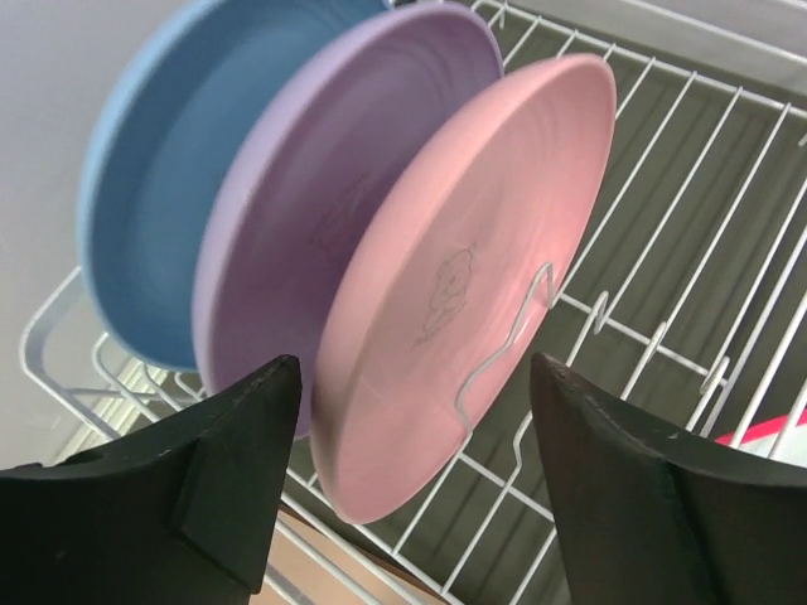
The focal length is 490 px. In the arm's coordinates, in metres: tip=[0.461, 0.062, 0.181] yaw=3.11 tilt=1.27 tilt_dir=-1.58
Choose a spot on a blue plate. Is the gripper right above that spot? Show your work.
Blue plate: at (183, 107)
Where the gripper would land: (437, 436)
Offset right in the picture: about -0.080 m
Offset up in the picture: about 0.091 m
Picture right, in the arm's axes = (cos(yaw), sin(yaw)) = (cos(3.11), sin(3.11)) = (-1.000, 0.032)
Picture up, in the arm's axes = (-sin(yaw), cos(yaw)) = (-0.032, -1.000)
Move = offset right * picture right + offset up * picture up = -0.080 * (-1.000, 0.032) + 0.091 * (-0.032, -1.000) = (0.077, -0.094) m
Goal = tip + move = (0.461, 0.062) + (0.077, -0.094) = (0.538, -0.032) m
Length of the move = sqrt(0.077^2 + (-0.094)^2) = 0.122 m
Lined up (within 0.02 m)? 0.122 >= 0.02, so no
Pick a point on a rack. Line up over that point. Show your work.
Rack: at (679, 305)
Where the gripper would land: (437, 436)
Offset right in the picture: about 0.146 m
Offset up in the picture: about 0.072 m
Picture right, in the arm's axes = (cos(yaw), sin(yaw)) = (cos(3.11), sin(3.11)) = (-1.000, 0.032)
Picture up, in the arm's axes = (-sin(yaw), cos(yaw)) = (-0.032, -1.000)
Move = offset right * picture right + offset up * picture up = 0.146 * (-1.000, 0.032) + 0.072 * (-0.032, -1.000) = (-0.148, -0.067) m
Goal = tip + move = (0.461, 0.062) + (-0.148, -0.067) = (0.313, -0.005) m
Length of the move = sqrt((-0.148)^2 + (-0.067)^2) = 0.162 m
Already lined up (within 0.02 m)? 0.162 >= 0.02, so no
